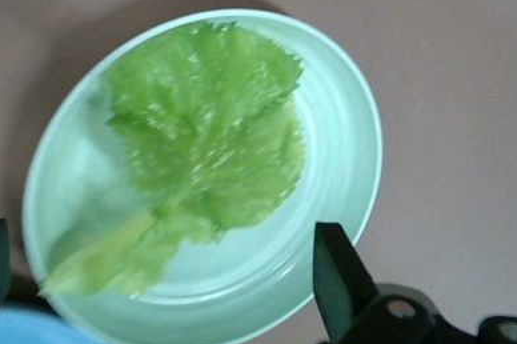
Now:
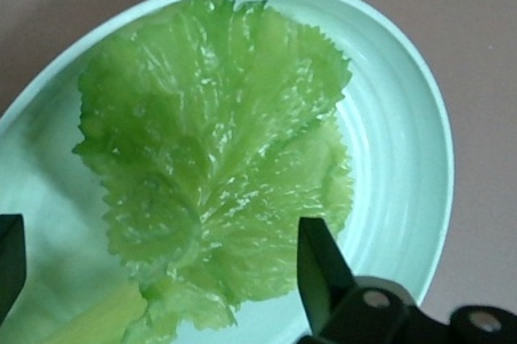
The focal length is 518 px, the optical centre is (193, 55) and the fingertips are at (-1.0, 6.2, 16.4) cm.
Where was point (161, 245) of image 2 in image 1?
[163, 182]
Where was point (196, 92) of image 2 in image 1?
[186, 85]
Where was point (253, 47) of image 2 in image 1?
[228, 53]
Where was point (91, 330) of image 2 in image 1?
[118, 237]
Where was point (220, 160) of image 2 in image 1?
[205, 130]
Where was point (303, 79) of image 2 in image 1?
[260, 75]
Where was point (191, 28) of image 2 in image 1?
[181, 44]
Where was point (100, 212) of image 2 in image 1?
[123, 161]
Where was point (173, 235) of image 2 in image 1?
[171, 176]
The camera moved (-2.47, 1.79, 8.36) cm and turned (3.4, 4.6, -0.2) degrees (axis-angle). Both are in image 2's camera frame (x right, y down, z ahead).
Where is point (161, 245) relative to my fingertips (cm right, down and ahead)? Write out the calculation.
Match in image 1: (163, 182)
Lens distortion: small
With the camera's turn undone = (163, 182) rotated by (-3.4, -4.6, 0.2) degrees = (120, 216)
Shift in x = 120 - 161 = -41 px
Pixels from centre = 120 - 193 = -73 px
Depth = (focal length * move right - pixels from centre * move ahead) / shift = (518 * (-2.47) - (-73) * 8.36) / (-41) = (-1279.46 - (-610.28)) / (-41) = -669.18 / (-41) = 16.3 cm
Right of the camera = (x - centre x) * depth / focal length = (161 - 193) * 16.3 / 518 = -1.0 cm
Down from the camera = (y - centre y) * depth / focal length = (245 - 55) * 16.3 / 518 = 6.0 cm
From the fingertips = (right, down, depth) - fingertips = (-1.0, 6.0, 16.3) - (-1.0, 6.2, 16.4) = (0.0, -0.2, -0.1) cm
Between the fingers? yes
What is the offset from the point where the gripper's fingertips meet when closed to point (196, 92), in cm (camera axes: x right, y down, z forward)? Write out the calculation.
Match in image 1: (186, 85)
Lens distortion: small
With the camera's turn undone = (186, 85) rotated by (-3.4, -4.6, 0.2) degrees = (144, 116)
Shift in x = 144 - 196 = -52 px
Pixels from centre = 144 - 193 = -49 px
Depth = (focal length * move right - pixels from centre * move ahead) / shift = (518 * (-2.47) - (-49) * 8.36) / (-52) = (-1279.46 - (-409.64)) / (-52) = -869.82 / (-52) = 16.7 cm
Right of the camera = (x - centre x) * depth / focal length = (196 - 193) * 16.7 / 518 = 0.1 cm
Down from the camera = (y - centre y) * depth / focal length = (92 - 55) * 16.7 / 518 = 1.2 cm
From the fingertips = (right, down, depth) - fingertips = (0.1, 1.2, 16.7) - (-1.0, 6.2, 16.4) = (1.1, -5.0, 0.3) cm
Between the fingers? no
